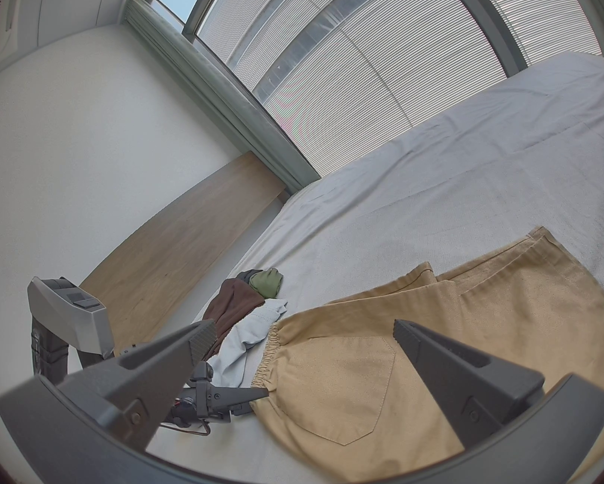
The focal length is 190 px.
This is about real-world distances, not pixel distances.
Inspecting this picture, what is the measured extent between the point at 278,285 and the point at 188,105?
58.52 inches

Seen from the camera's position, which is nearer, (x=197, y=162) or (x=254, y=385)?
(x=254, y=385)

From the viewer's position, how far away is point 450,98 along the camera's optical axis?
0.659 metres

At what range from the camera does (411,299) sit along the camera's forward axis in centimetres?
19.2

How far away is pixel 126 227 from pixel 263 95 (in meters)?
1.179

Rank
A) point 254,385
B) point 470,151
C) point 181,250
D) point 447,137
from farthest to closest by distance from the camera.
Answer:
point 181,250, point 447,137, point 470,151, point 254,385

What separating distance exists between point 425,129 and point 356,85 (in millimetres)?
505

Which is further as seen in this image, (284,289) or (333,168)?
(333,168)

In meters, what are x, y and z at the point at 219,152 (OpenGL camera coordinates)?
(-0.588, 0.618, -1.206)

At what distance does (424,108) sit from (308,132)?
0.720m

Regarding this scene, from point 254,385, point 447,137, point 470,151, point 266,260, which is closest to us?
point 254,385

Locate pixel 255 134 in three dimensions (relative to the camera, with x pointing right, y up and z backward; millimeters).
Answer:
(-315, 707, -1148)

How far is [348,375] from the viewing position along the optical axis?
0.182m

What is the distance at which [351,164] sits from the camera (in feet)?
3.299

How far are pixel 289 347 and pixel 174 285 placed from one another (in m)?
0.770

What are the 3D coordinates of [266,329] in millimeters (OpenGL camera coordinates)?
(-76, -190, -399)

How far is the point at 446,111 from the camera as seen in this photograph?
61.1 cm

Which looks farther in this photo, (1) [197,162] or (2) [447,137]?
(1) [197,162]

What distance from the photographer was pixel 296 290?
45.7 centimetres

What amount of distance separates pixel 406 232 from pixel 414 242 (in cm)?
3.8

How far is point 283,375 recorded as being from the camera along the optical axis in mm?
229

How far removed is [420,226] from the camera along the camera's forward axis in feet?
1.032

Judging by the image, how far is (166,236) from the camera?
833mm
